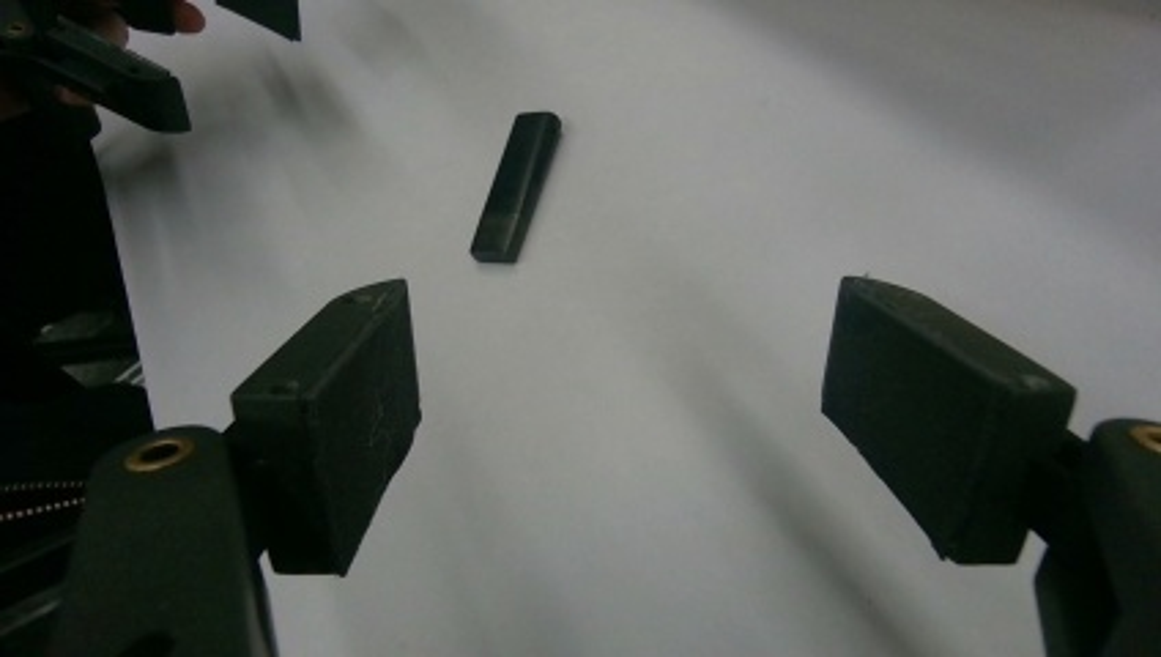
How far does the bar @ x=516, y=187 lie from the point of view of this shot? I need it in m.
0.211 m
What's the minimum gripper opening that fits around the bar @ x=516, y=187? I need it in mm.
18 mm
